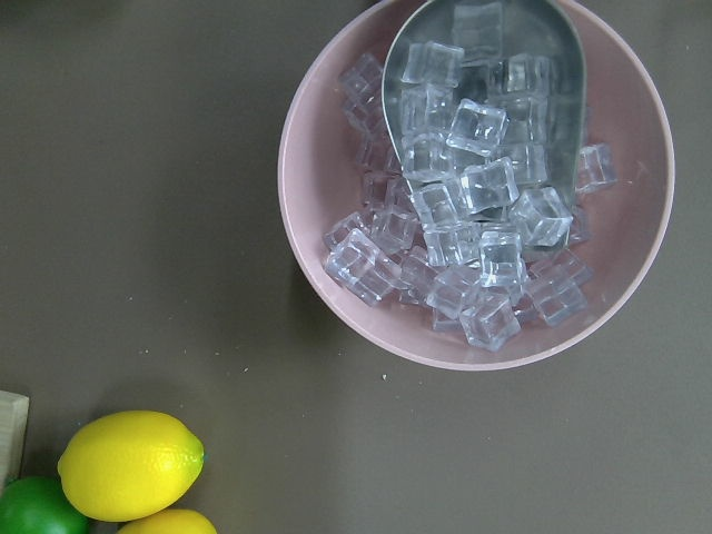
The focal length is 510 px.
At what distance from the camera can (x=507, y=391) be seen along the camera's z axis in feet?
1.183

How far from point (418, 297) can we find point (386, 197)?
2.65 inches

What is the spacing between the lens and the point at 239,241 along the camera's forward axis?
0.368 metres

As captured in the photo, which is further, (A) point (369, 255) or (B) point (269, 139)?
(B) point (269, 139)

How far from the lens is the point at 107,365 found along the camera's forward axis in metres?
0.374

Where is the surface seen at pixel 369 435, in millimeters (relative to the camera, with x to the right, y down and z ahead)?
(9, 121, 366)

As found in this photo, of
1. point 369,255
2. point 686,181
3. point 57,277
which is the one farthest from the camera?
point 57,277

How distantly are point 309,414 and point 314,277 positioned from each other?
14.1 centimetres

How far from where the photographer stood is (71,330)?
37.5 cm

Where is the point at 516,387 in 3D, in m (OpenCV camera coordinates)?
(0.112, 0.086, 0.360)

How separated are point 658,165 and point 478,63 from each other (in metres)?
0.106

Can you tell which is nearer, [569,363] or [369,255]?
[369,255]

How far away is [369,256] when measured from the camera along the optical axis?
298mm

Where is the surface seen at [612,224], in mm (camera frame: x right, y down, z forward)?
(147, -24, 298)

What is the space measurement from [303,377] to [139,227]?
160 millimetres

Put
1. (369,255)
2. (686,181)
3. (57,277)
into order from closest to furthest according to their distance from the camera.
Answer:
(369,255)
(686,181)
(57,277)

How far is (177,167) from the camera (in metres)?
0.370

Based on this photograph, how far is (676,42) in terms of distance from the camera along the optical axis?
1.149ft

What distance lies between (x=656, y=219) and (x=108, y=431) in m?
0.339

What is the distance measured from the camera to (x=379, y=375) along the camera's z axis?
1.197 feet

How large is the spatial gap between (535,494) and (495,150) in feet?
0.807

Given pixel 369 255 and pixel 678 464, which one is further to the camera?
pixel 678 464

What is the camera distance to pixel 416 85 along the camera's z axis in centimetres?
27.2
